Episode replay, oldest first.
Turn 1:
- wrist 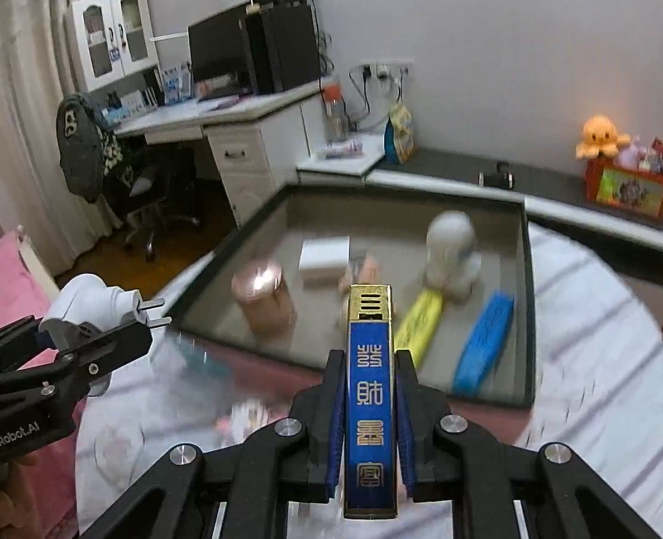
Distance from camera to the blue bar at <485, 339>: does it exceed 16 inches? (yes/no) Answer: no
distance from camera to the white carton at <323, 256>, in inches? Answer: 13
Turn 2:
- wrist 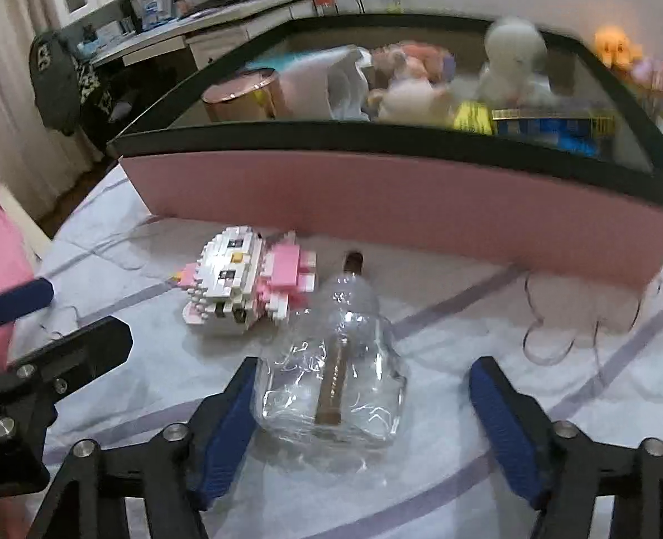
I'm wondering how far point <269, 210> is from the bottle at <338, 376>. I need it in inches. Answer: 4
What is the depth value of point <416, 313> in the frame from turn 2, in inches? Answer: 5
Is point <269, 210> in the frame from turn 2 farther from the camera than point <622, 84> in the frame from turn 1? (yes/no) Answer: no
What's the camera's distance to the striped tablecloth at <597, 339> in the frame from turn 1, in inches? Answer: 9
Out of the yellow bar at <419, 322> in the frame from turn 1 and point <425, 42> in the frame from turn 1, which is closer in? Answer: yellow bar at <419, 322> in the frame from turn 1
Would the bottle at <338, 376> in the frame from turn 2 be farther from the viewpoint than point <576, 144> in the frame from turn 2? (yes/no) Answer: no
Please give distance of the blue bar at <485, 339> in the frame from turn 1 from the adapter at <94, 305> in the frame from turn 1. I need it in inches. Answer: 10
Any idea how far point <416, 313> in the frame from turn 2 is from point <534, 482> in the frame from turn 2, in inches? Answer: 3
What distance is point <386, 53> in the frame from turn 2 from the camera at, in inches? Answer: 8
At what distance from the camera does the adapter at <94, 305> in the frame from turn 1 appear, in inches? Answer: 6
